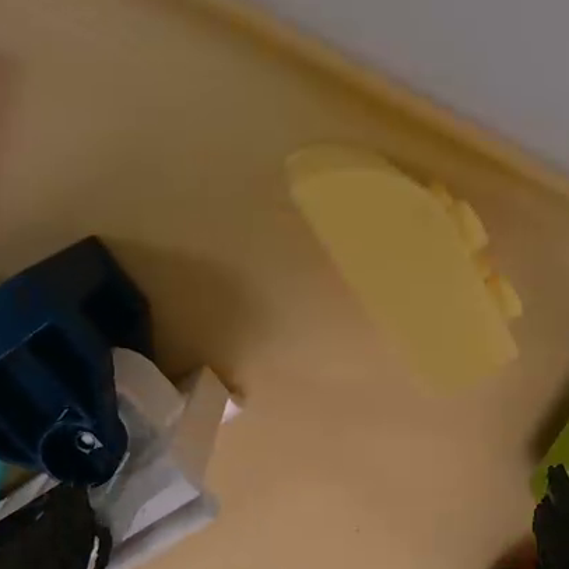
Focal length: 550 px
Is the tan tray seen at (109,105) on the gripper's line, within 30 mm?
No
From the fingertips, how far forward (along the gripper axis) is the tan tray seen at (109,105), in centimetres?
4.5 cm
